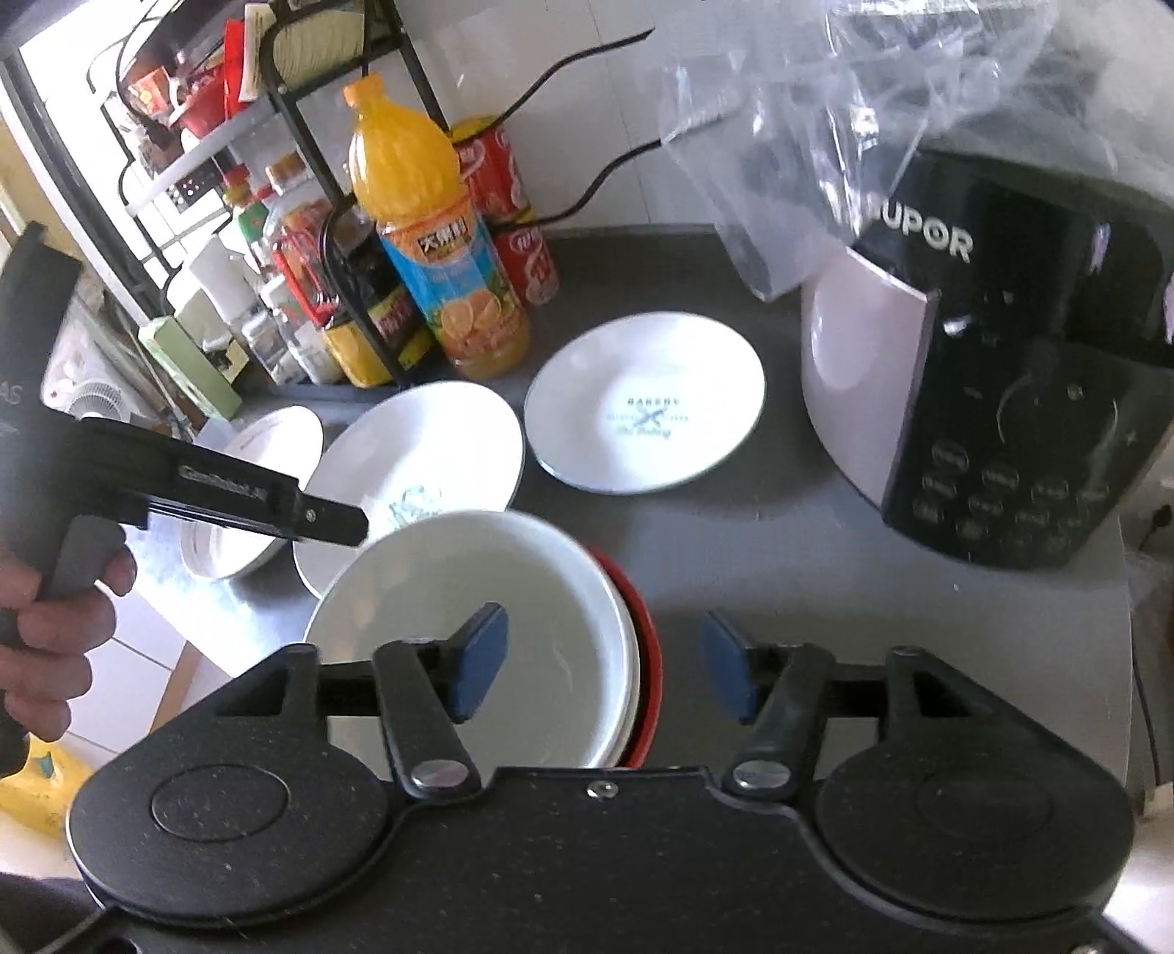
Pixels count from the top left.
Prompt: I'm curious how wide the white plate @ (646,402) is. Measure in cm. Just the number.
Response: 17.5

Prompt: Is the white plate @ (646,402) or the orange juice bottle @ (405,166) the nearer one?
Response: orange juice bottle

